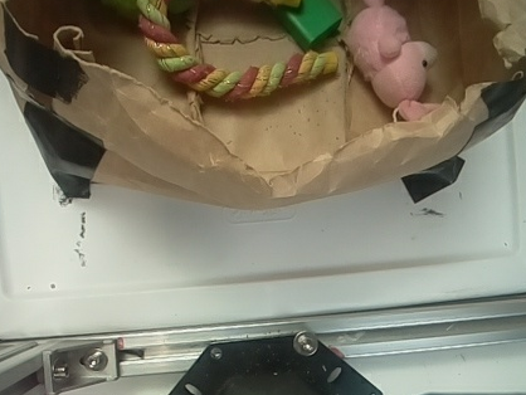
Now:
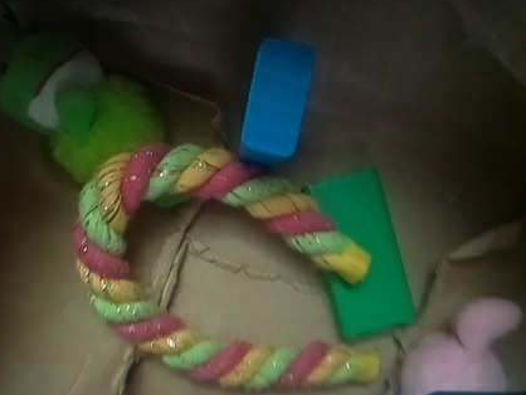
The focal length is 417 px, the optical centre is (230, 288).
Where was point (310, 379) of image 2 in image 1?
[299, 72]
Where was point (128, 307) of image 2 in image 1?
[182, 59]
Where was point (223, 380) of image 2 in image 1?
[250, 92]
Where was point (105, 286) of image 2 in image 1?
[166, 48]
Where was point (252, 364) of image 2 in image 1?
[263, 77]
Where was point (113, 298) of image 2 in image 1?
[172, 55]
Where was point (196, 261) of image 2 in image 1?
[208, 45]
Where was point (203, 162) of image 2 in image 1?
out of view
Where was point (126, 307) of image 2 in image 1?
[181, 59]
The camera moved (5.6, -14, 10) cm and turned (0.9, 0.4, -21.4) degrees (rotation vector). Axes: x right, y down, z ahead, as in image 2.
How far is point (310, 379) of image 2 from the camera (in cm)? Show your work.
Match in image 1: (299, 72)
Lens distortion: small
With the camera's turn undone = (299, 72) rotated by (-0.9, -0.4, 21.4) degrees = (368, 119)
Parallax in y = 119 - 379 = -260 px
Pixels from centre = 119 - 288 = -169 px
Depth = (focal length · move down - pixels from centre · move ahead) / parallax = (417 · (-14) - (-169) · 10) / (-260) = (-5838 - (-1690)) / (-260) = -4148 / (-260) = 16.0 cm
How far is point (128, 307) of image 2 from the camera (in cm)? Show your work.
Match in image 1: (182, 59)
Lens distortion: too large to triangulate
Depth by eye ≈ 14.4 cm
